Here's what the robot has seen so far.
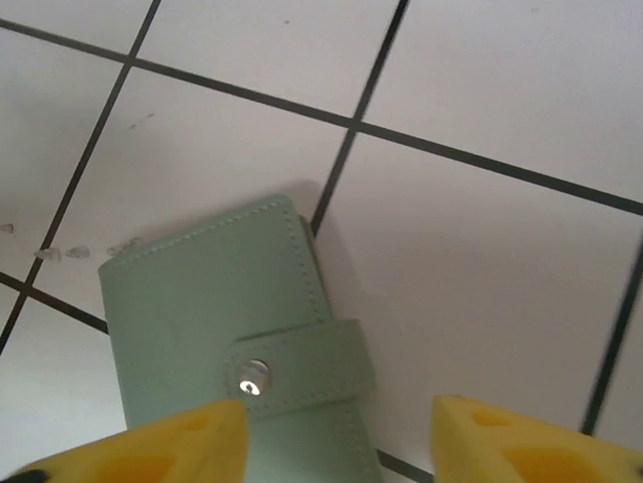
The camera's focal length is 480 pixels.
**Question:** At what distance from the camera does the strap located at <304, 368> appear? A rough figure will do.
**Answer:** 5 inches

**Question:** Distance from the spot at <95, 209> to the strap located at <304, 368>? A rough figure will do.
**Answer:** 4 inches

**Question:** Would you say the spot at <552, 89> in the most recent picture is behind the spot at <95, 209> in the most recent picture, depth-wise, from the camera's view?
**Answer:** no

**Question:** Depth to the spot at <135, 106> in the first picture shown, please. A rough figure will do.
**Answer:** 7 inches

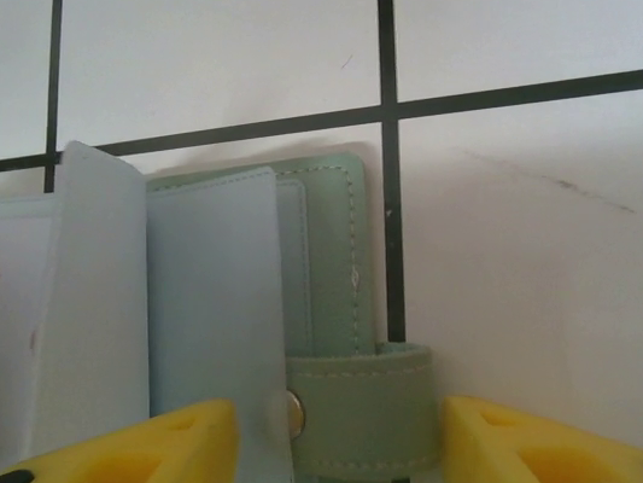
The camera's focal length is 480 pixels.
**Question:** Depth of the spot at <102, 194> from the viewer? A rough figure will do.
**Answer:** 4 inches

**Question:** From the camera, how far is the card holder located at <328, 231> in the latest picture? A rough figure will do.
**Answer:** 4 inches

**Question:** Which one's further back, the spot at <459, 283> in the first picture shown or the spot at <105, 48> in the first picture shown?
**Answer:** the spot at <105, 48> in the first picture shown

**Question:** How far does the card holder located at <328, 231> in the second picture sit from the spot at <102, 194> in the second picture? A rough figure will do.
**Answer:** 2 inches

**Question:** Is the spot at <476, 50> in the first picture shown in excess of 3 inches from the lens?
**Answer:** yes

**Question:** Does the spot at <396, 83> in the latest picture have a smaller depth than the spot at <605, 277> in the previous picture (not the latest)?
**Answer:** yes

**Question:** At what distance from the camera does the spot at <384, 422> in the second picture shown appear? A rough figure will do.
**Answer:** 3 inches

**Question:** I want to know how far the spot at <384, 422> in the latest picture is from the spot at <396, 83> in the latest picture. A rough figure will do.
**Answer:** 3 inches

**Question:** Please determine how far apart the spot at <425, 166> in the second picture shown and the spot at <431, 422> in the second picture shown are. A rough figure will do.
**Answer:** 2 inches

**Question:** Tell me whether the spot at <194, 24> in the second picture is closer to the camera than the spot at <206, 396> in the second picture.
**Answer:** no

